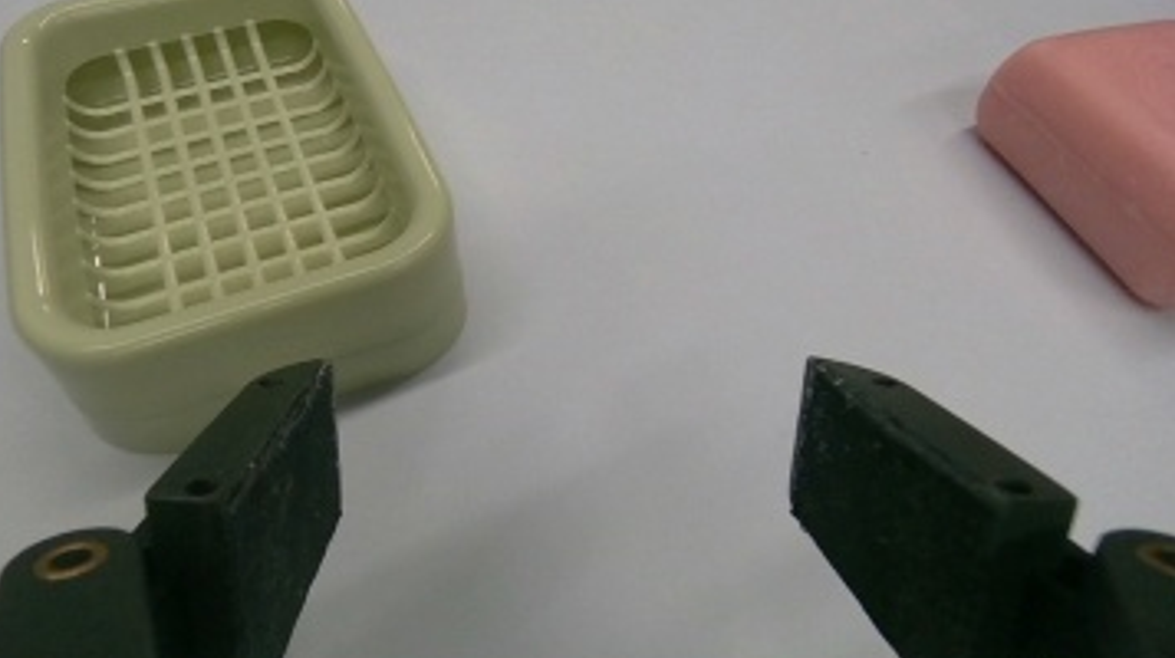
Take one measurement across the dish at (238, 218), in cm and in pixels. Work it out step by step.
Physical size ≈ 8.4 cm
Edge pixels: (9, 262), (415, 128)
Apparent size = √((415 − 9)² + (262 − 128)²) = 428 px
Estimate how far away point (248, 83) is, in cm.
19.1
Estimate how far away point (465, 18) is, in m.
0.234
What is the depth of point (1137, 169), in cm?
16.2
